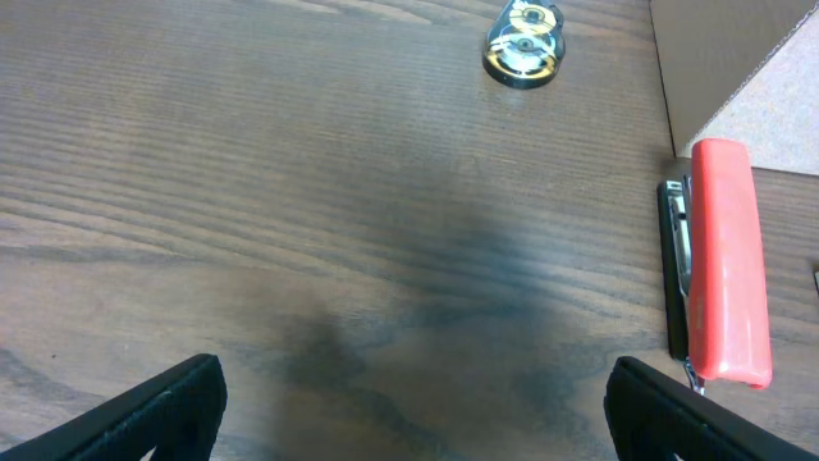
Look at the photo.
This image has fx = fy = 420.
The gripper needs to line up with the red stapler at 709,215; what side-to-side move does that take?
With respect to the gripper tips, the lateral displacement of the red stapler at 709,215 is 11.9 cm to the right.
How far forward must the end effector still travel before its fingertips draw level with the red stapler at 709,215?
Depth-wise, along the approach, the red stapler at 709,215 lies in front of the fingers by 8.0 cm.
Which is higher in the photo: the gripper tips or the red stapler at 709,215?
The red stapler at 709,215 is higher in the photo.
